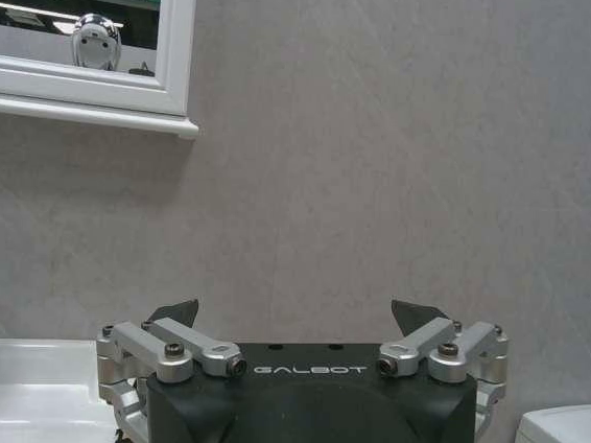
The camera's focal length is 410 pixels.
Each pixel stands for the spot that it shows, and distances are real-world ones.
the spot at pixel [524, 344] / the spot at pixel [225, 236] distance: 24.3in
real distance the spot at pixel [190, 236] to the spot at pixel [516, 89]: 24.3in
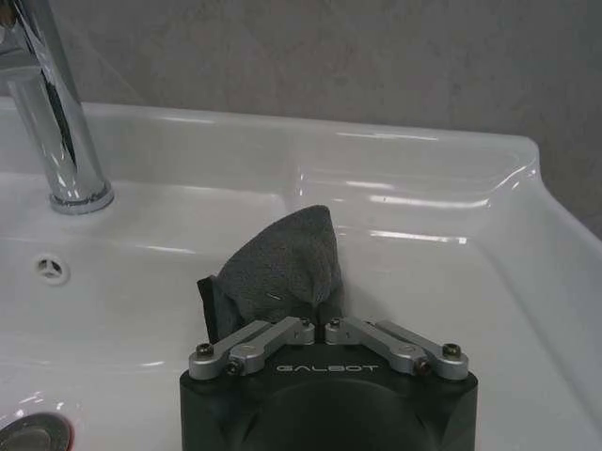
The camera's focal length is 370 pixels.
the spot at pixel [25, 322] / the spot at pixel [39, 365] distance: 1.6in
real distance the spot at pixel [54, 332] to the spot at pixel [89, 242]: 3.7in
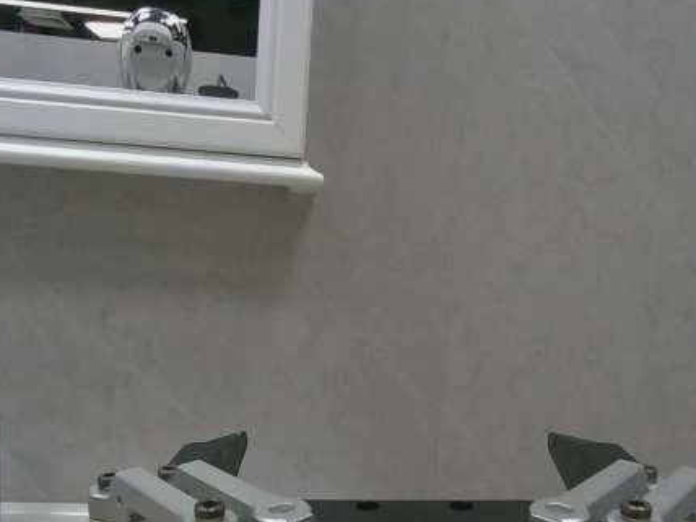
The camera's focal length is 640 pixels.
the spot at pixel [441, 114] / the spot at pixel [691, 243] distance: 11.8in
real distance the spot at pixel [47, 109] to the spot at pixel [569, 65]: 19.1in
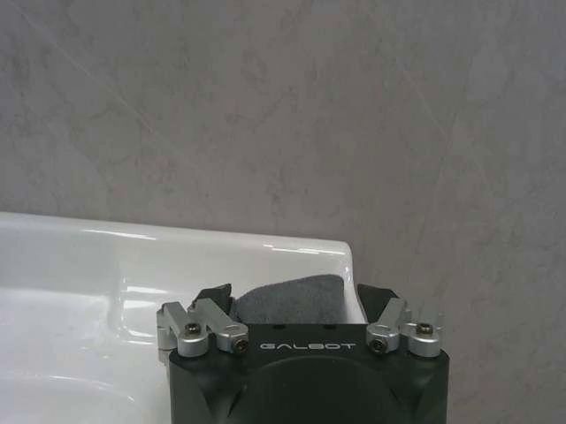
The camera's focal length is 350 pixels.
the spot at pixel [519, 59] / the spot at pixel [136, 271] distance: 14.2in
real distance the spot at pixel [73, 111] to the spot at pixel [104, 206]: 3.3in
